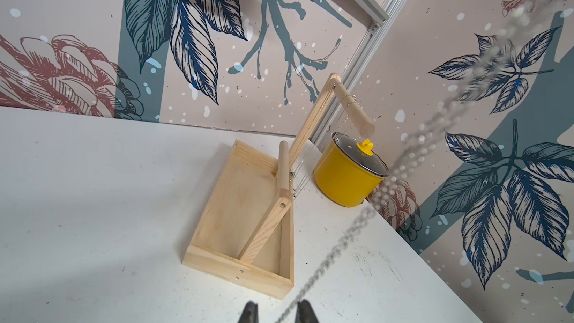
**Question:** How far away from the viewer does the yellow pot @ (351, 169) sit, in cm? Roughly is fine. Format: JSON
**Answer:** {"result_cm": 56}

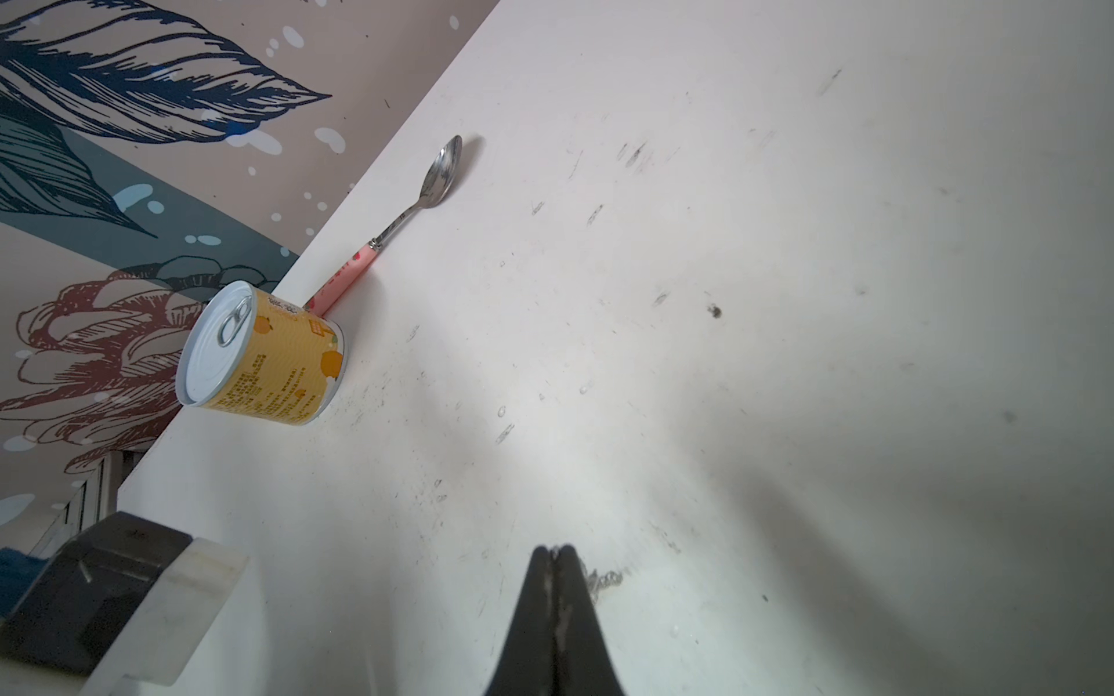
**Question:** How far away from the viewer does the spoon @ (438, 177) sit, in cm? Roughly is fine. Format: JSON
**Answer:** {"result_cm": 28}

